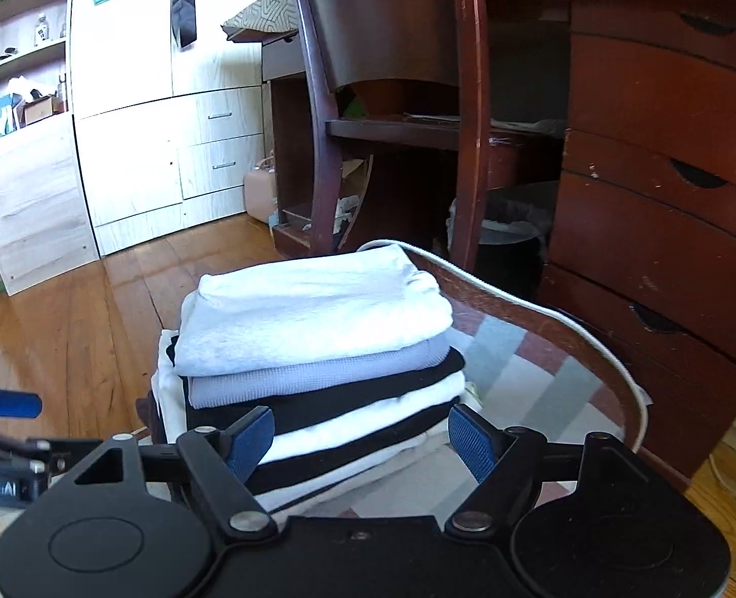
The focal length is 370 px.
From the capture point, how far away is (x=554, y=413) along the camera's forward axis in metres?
0.488

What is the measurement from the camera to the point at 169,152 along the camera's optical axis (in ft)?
3.981

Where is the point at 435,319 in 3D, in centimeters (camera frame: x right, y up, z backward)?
(6.4, -1.9, -35.6)

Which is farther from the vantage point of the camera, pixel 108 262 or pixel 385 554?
pixel 108 262

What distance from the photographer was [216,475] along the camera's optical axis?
0.068 metres

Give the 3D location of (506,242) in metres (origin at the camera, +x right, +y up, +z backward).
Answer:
(0.263, 0.110, -0.681)

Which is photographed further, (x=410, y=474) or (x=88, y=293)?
(x=88, y=293)

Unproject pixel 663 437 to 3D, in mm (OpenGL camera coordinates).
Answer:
(411, -176, -375)

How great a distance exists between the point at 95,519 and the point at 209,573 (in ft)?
0.079

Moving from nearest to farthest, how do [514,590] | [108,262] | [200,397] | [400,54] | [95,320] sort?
1. [514,590]
2. [200,397]
3. [400,54]
4. [95,320]
5. [108,262]

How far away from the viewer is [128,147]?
110.1 cm

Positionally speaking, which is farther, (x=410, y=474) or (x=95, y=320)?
(x=95, y=320)

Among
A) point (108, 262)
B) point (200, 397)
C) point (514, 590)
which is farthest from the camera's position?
point (108, 262)

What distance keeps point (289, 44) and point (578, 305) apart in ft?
2.819

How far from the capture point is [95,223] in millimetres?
1138

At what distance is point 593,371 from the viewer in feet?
1.437

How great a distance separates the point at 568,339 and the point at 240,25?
979 mm

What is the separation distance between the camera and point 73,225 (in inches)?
42.65

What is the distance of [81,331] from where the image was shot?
789mm

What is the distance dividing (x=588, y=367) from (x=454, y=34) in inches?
17.94

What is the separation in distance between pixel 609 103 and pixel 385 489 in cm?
56.8

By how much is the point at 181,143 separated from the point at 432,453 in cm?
135.0

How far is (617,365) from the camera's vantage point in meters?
0.406
